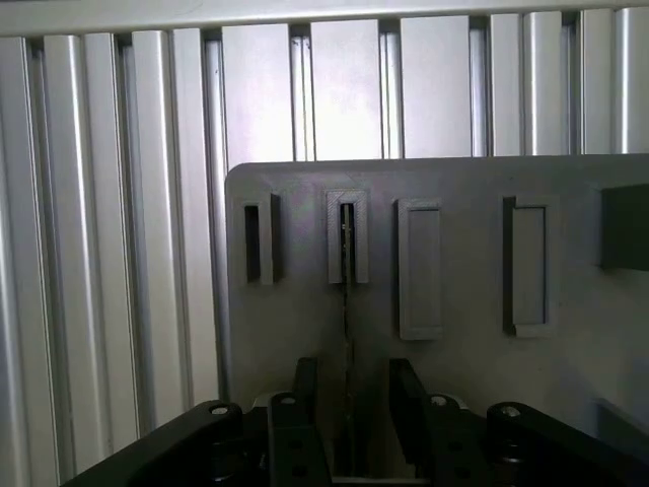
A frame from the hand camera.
What depth does the camera see the grey plate @ (456, 386) at in millimetres?
Answer:
173
Quick one: depth of the spot at pixel (179, 285) in millimetres?
Answer:
184
Find the distance between the spot at pixel (361, 182) and the camera. (in millimetres)
Answer:
171
